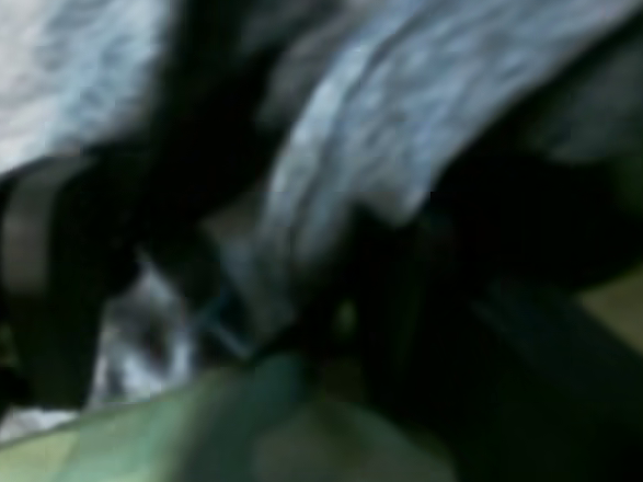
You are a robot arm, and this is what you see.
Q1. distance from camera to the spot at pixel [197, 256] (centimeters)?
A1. About 10.7 cm

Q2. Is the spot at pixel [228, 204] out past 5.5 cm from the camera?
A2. Yes

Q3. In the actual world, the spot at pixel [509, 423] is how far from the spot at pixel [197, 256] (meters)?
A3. About 0.058 m

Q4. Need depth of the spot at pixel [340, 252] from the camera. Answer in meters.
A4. About 0.099 m

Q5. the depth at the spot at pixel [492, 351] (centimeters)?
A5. About 7.3 cm

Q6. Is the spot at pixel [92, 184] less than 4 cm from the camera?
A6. No

